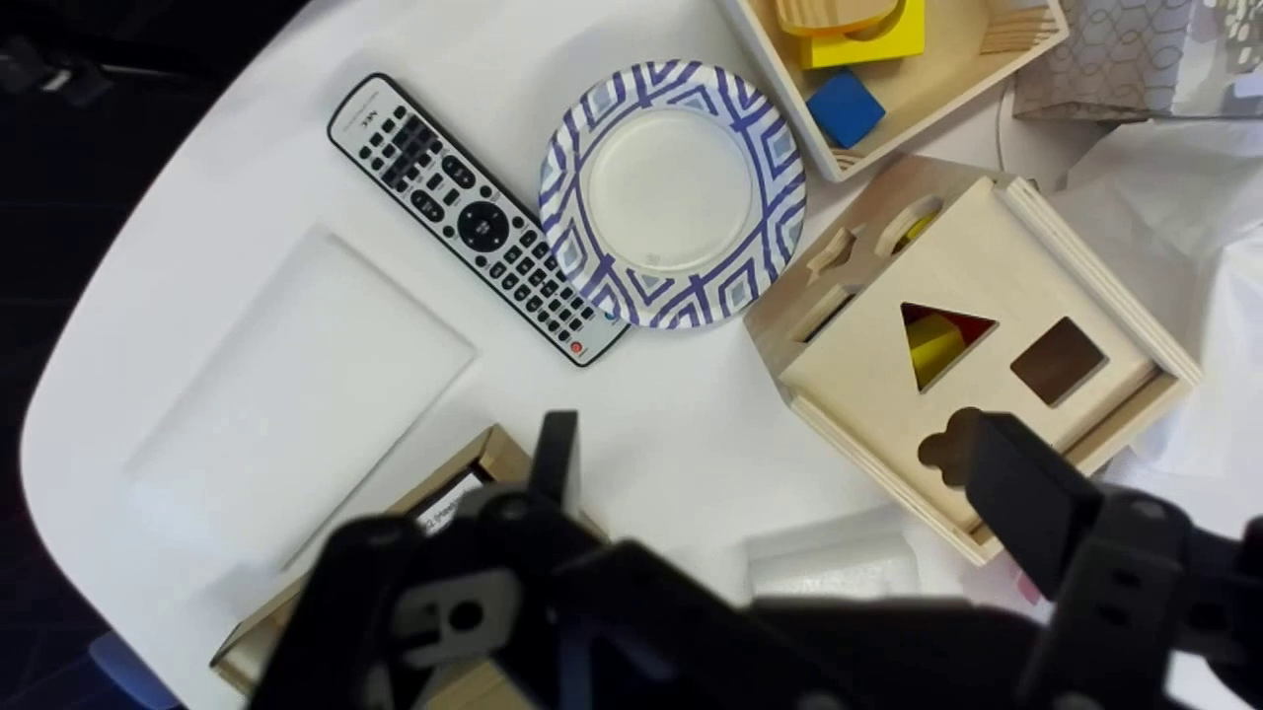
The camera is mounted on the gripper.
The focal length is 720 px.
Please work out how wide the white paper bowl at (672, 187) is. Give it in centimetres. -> ~14.8 centimetres
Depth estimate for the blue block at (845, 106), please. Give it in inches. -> ~15.8 inches
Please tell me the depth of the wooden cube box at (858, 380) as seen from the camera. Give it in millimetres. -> ~334 millimetres
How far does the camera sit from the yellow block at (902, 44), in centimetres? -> ~38.6 centimetres
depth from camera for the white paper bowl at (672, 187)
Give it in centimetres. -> ~42.7 centimetres
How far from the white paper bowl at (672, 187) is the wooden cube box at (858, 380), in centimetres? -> ~16.6 centimetres
